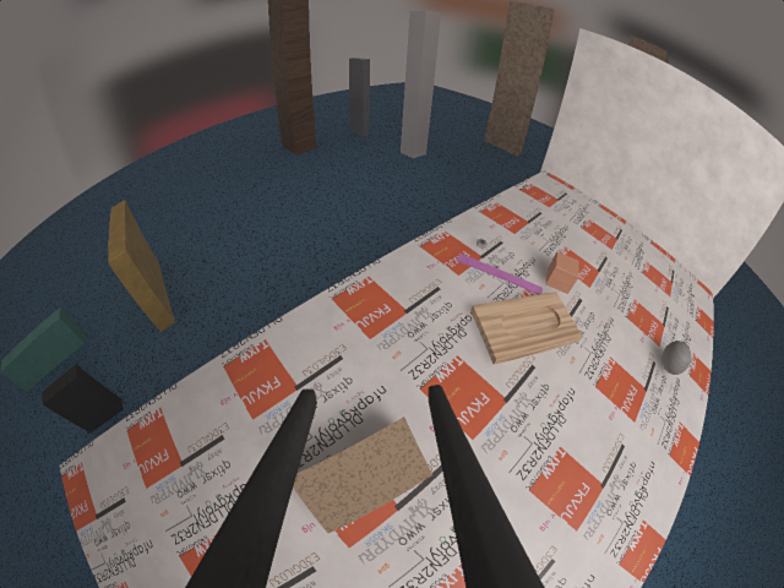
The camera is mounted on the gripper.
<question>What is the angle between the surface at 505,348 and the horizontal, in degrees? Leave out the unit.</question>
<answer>0</answer>
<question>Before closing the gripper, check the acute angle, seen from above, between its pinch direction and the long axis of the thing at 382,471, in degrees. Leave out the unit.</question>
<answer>30</answer>
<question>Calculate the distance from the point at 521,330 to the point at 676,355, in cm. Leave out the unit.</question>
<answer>28</answer>
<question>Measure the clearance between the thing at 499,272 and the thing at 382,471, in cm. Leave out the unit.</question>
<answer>28</answer>
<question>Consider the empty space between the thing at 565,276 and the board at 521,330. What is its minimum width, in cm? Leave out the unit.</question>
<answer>2</answer>
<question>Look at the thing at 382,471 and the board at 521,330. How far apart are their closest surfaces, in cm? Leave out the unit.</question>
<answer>14</answer>
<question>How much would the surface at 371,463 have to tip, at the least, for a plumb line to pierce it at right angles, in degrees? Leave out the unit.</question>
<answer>39</answer>
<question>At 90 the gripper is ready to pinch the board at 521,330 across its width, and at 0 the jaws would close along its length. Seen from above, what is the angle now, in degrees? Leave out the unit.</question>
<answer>9</answer>
